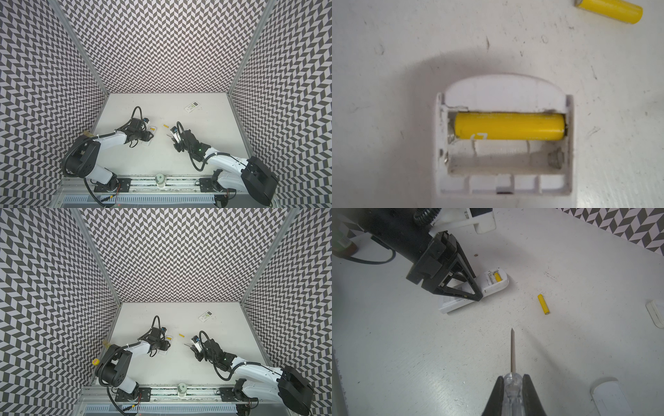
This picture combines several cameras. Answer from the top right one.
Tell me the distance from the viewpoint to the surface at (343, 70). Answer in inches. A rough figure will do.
4 in
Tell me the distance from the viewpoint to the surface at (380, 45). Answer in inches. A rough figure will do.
4 in
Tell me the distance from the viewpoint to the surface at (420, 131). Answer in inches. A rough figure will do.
4 in
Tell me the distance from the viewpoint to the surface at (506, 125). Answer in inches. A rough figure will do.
3 in
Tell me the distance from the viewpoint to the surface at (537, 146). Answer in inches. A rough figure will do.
3 in
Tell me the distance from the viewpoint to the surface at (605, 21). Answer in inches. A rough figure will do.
6 in
